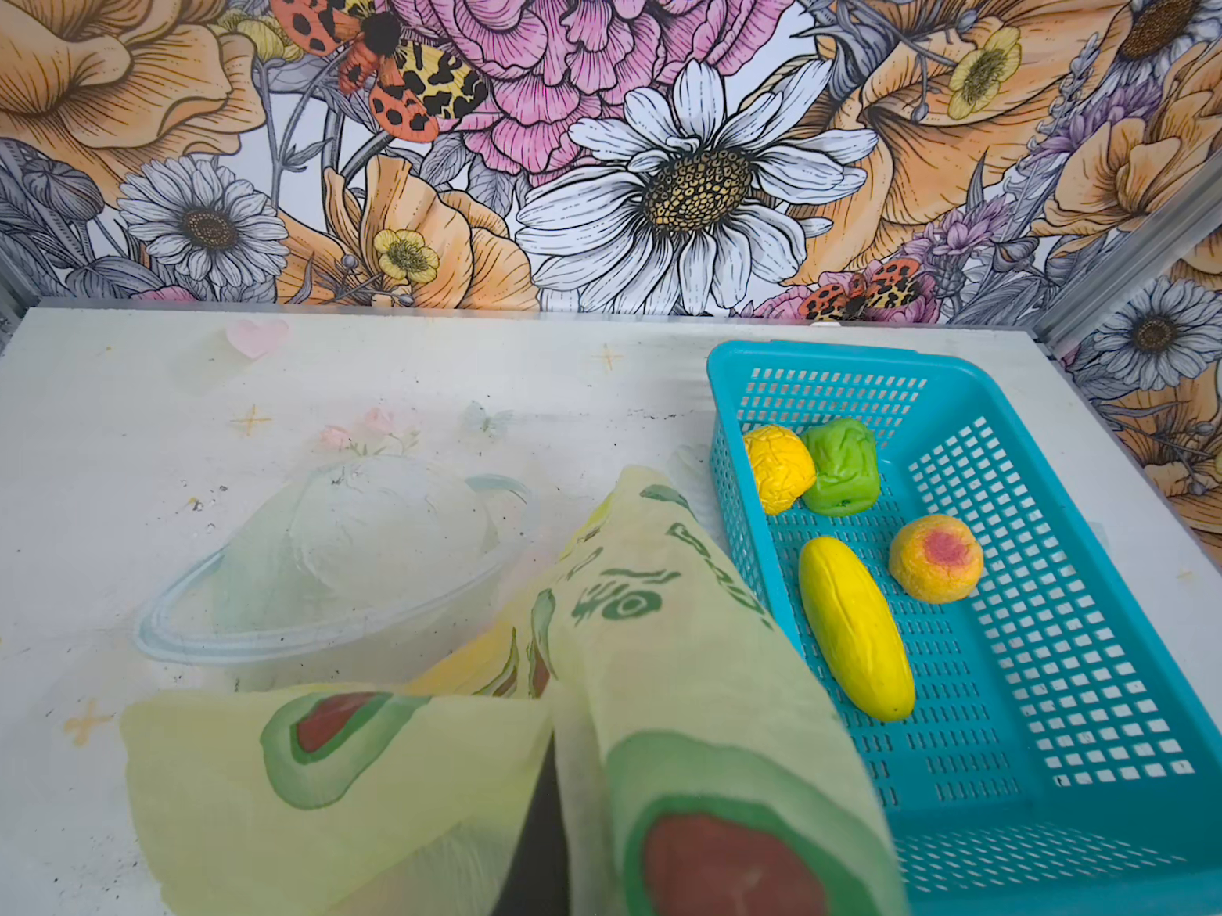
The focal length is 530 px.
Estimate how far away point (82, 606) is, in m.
0.348
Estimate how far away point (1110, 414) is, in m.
0.679
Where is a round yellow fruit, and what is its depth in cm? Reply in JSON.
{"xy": [782, 464], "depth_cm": 41.9}
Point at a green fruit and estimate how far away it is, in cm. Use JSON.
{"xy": [845, 451], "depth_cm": 43.8}
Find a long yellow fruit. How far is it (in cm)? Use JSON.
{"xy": [850, 617], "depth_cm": 37.5}
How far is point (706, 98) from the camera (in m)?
0.444
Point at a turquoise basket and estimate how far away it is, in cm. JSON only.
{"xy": [1080, 816], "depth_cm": 34.8}
